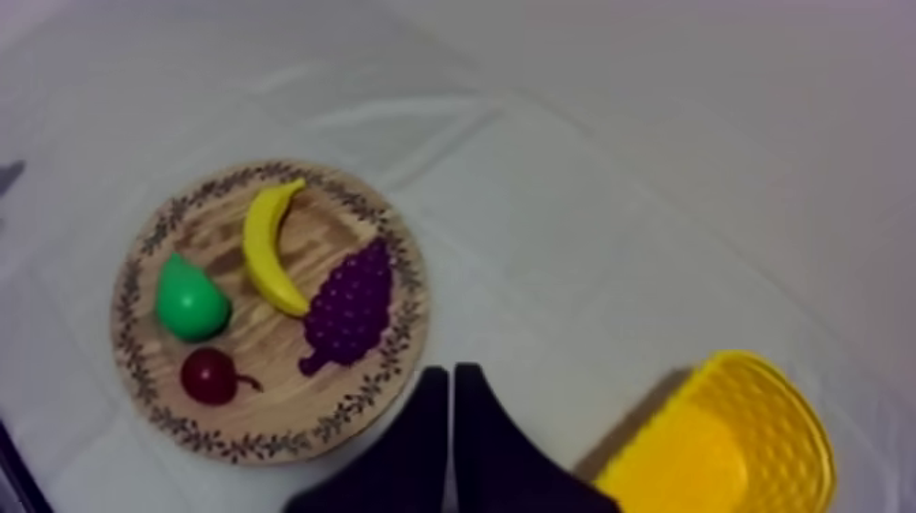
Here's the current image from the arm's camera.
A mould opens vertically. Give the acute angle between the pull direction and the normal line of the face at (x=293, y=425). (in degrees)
8°
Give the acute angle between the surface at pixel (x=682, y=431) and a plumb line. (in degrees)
85°
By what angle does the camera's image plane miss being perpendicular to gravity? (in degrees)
29°
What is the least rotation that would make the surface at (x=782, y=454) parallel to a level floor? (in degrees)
79°
